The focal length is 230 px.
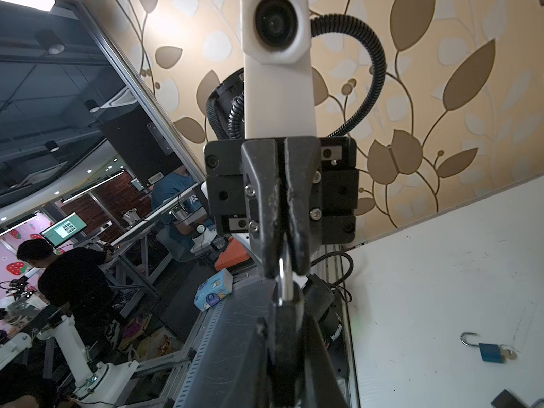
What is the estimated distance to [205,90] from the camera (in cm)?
66.1

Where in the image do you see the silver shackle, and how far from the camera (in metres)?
(285,281), 0.078 metres

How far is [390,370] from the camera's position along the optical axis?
410mm

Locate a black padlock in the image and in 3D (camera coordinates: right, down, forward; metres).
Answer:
(285, 336), at (0.005, 0.040, 0.076)

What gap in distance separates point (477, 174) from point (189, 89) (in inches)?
33.85

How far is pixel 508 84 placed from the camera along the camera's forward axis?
0.51 m

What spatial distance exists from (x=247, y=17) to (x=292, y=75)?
36mm

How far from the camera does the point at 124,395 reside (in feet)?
2.57

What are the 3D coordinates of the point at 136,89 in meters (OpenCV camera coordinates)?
(-0.389, -0.312, 0.680)

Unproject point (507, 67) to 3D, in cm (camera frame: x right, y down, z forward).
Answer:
(56.2, -30.5, 50.0)

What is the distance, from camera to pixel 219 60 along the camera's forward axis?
61.8cm

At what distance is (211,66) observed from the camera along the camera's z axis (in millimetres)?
629

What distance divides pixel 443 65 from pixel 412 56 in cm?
7.9

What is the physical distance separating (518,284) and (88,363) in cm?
115.0

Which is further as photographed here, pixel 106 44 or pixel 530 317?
pixel 106 44

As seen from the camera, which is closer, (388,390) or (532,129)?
(388,390)

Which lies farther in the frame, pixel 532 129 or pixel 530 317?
pixel 532 129

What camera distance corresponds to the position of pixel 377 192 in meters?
0.70

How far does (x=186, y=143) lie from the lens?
29.31 inches
